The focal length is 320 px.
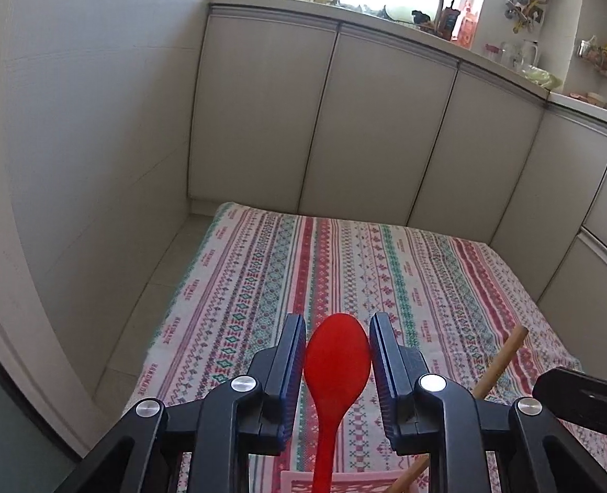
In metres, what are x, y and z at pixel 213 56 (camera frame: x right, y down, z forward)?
(-0.288, -0.569, 0.833)

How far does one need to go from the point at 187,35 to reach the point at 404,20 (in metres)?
0.913

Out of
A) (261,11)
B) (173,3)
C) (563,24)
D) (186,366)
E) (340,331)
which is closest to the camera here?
(340,331)

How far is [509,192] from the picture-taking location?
1059 millimetres

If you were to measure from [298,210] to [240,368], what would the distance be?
85.1 cm

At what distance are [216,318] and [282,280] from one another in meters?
0.115

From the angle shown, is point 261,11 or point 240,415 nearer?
point 240,415

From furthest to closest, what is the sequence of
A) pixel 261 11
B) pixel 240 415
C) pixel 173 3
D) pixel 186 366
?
1. pixel 261 11
2. pixel 173 3
3. pixel 186 366
4. pixel 240 415

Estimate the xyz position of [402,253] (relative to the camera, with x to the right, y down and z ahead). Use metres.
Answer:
(0.177, 0.012, 0.563)

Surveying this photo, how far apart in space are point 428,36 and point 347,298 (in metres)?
0.849

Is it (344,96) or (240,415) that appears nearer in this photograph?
(240,415)

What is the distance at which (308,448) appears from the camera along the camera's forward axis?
0.244m

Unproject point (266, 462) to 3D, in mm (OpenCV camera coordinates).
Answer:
(-36, 181, 227)

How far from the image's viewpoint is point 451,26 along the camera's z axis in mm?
1175

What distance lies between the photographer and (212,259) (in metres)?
0.447

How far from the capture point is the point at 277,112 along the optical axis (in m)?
0.934

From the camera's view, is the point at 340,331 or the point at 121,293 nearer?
the point at 340,331

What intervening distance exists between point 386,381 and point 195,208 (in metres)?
1.125

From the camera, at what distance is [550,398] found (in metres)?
0.088

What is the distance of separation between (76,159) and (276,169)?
698mm

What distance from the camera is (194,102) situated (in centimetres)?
91.1

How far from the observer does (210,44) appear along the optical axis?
2.668ft

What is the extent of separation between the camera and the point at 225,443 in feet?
0.202
